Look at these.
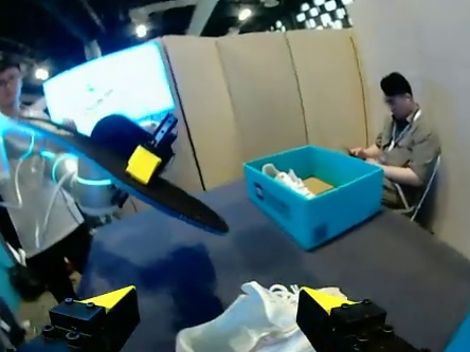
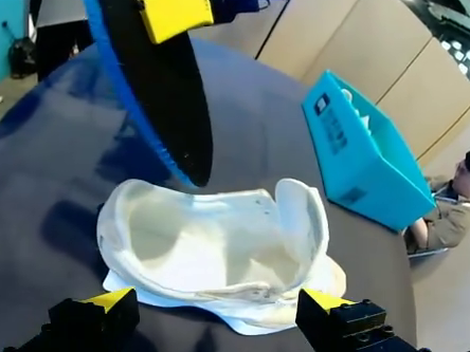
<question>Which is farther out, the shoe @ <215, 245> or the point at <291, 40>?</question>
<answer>The point at <291, 40>.</answer>
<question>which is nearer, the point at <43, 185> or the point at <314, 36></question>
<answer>The point at <43, 185>.</answer>
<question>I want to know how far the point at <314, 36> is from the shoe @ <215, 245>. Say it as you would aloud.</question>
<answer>Two hundred twelve centimetres.</answer>
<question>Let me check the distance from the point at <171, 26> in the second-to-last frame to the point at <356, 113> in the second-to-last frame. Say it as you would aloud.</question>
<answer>Five hundred twenty centimetres.</answer>
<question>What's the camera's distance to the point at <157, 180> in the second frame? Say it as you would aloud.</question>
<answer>Twenty-eight centimetres.</answer>
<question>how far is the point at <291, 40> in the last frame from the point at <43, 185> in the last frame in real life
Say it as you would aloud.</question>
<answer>Two hundred one centimetres.</answer>
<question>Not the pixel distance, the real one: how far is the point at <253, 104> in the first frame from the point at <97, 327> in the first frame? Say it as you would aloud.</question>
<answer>Two hundred forty-six centimetres.</answer>
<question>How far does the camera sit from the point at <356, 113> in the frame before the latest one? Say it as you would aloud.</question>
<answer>Two hundred thirty-eight centimetres.</answer>
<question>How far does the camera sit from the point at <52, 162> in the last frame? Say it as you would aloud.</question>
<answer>Twenty-three centimetres.</answer>
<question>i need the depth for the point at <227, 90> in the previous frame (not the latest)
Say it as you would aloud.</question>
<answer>Two hundred twenty-seven centimetres.</answer>
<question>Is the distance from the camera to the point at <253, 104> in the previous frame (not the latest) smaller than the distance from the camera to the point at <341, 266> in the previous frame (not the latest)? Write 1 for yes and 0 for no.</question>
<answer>0</answer>
